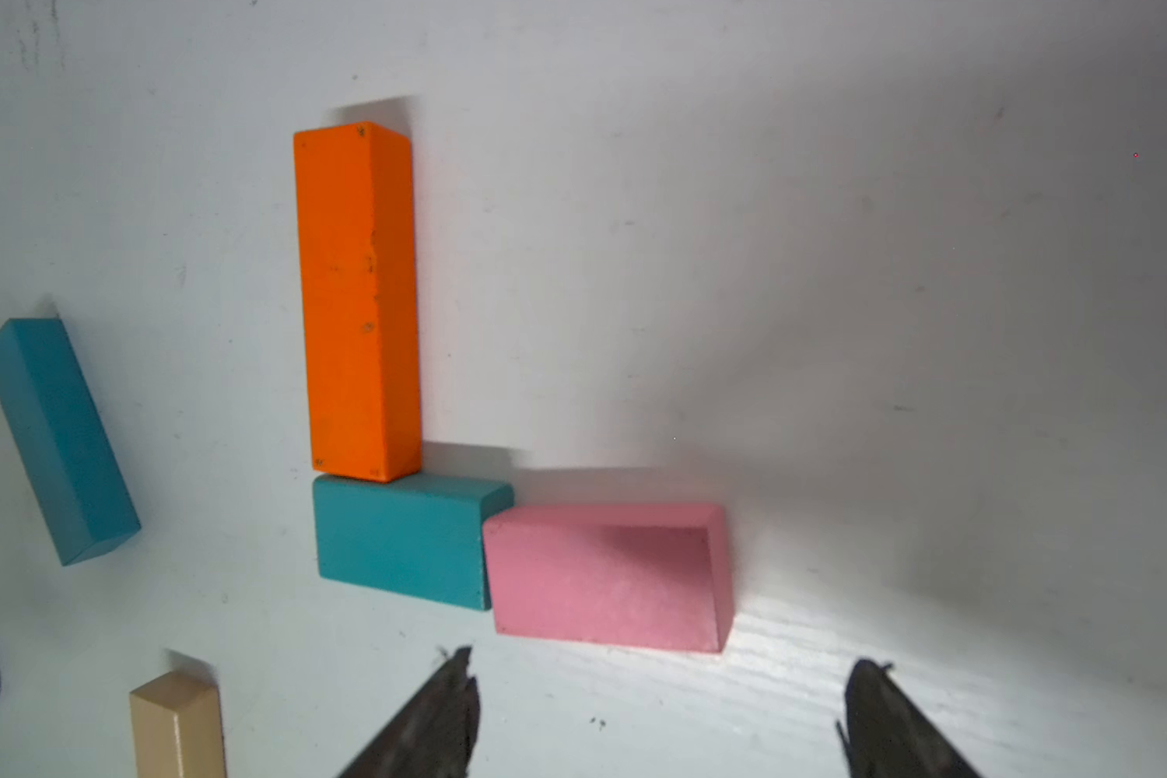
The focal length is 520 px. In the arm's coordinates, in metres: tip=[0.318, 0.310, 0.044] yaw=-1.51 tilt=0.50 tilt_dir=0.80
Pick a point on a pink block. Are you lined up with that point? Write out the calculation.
Pink block: pixel (600, 573)
Where the gripper would land: (702, 629)
Gap right in the image ≈ -0.025 m
Gap up in the image ≈ 0.009 m
Image right, in the arm's axes = (cos(yaw), sin(yaw)) = (cos(-1.51), sin(-1.51)) = (0.061, -0.998)
Image up, in the arm's axes = (-sin(yaw), cos(yaw)) = (0.998, 0.061)
Move = gap right × image right + gap up × image up = -0.025 × (0.061, -0.998) + 0.009 × (0.998, 0.061) = (0.007, 0.025) m
Target = tip + move = (0.318, 0.310) + (0.007, 0.025) = (0.325, 0.335) m
Distance to move = √(0.007² + 0.025²) = 0.026 m
Lined up (within 0.02 m)? 0.026 ≥ 0.02, so no
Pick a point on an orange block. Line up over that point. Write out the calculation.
Orange block: pixel (356, 213)
Where the gripper would land: (702, 629)
Gap right in the image ≈ -0.092 m
Gap up in the image ≈ 0.089 m
Image right, in the arm's axes = (cos(yaw), sin(yaw)) = (cos(-1.51), sin(-1.51)) = (0.061, -0.998)
Image up, in the arm's axes = (-sin(yaw), cos(yaw)) = (0.998, 0.061)
Move = gap right × image right + gap up × image up = -0.092 × (0.061, -0.998) + 0.089 × (0.998, 0.061) = (0.083, 0.097) m
Target = tip + move = (0.318, 0.310) + (0.083, 0.097) = (0.401, 0.407) m
Distance to move = √(0.083² + 0.097²) = 0.128 m
Lined up already (within 0.02 m)? 0.128 ≥ 0.02, so no
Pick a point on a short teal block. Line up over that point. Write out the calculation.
Short teal block: pixel (403, 531)
Where the gripper would land: (702, 629)
Gap right in the image ≈ -0.081 m
Gap up in the image ≈ 0.011 m
Image right, in the arm's axes = (cos(yaw), sin(yaw)) = (cos(-1.51), sin(-1.51)) = (0.061, -0.998)
Image up, in the arm's axes = (-sin(yaw), cos(yaw)) = (0.998, 0.061)
Move = gap right × image right + gap up × image up = -0.081 × (0.061, -0.998) + 0.011 × (0.998, 0.061) = (0.006, 0.082) m
Target = tip + move = (0.318, 0.310) + (0.006, 0.082) = (0.324, 0.392) m
Distance to move = √(0.006² + 0.082²) = 0.082 m
Lined up already (within 0.02 m)? 0.082 ≥ 0.02, so no
